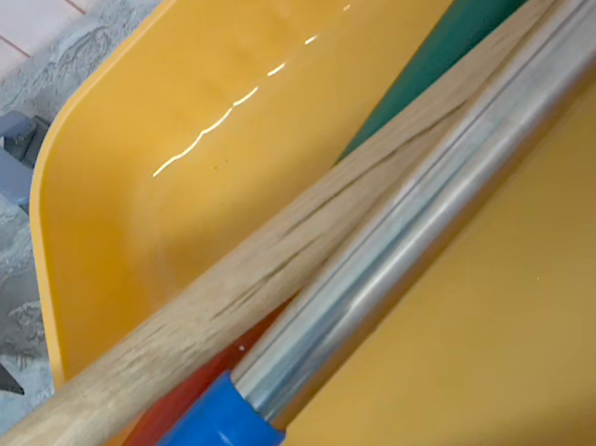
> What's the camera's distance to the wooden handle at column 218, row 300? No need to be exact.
20 cm
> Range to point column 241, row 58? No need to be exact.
31 cm
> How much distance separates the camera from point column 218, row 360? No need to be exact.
21 cm
